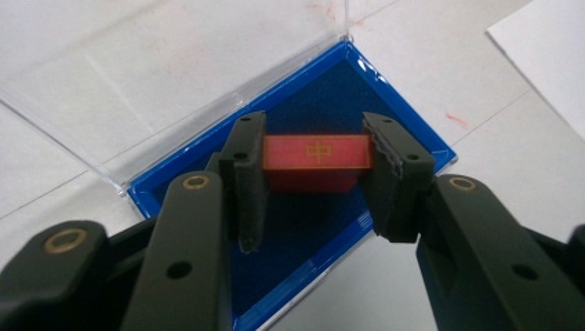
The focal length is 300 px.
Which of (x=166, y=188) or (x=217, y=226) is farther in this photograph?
(x=166, y=188)

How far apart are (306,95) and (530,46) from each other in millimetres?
148

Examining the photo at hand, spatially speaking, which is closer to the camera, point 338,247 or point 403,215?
point 403,215

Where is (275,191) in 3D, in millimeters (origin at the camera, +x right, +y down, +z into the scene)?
(-8, 11, 131)

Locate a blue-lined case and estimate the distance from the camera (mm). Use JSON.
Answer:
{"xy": [304, 104], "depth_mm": 150}

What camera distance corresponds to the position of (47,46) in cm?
16.6

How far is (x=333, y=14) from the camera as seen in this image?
0.18 metres

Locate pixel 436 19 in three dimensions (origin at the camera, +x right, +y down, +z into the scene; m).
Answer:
(0.090, -0.091, 0.186)

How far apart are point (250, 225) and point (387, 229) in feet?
0.13

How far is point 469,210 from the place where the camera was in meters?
0.07

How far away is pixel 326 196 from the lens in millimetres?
137

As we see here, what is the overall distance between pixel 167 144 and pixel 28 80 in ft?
0.28

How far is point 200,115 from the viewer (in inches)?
6.32

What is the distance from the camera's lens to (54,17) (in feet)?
0.56

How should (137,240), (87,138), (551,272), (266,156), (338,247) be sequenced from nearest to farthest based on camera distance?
(551,272), (137,240), (266,156), (338,247), (87,138)

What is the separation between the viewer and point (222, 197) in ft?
0.24

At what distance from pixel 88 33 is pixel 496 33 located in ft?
0.80

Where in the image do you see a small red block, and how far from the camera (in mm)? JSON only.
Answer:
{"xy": [316, 152], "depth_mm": 100}

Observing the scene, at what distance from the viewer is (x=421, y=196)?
8.3cm
